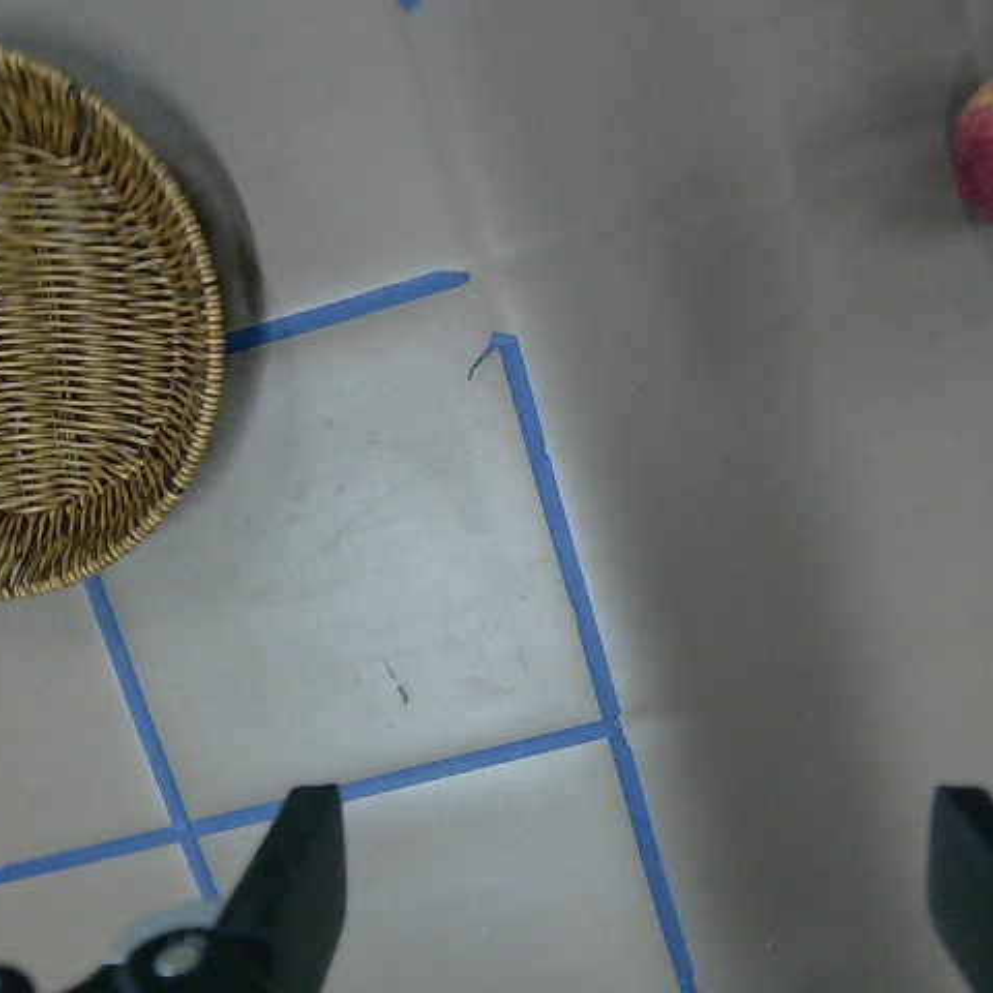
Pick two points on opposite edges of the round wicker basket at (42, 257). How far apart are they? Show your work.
True span ≈ 22.9 cm
Edge pixels: (46, 67), (46, 590)
Span in the image = 590 - 67 = 523 px
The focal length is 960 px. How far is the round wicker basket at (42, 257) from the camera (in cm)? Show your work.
Distance = focal length × true span / span in the image = 960 × 22.9 / 523 = 42.0 cm
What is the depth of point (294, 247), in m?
0.45
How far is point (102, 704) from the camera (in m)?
0.49
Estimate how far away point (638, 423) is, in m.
0.46
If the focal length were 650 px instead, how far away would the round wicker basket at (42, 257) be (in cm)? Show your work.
Distance = focal length × true span / span in the image = 650 × 22.9 / 523 = 28.5 cm
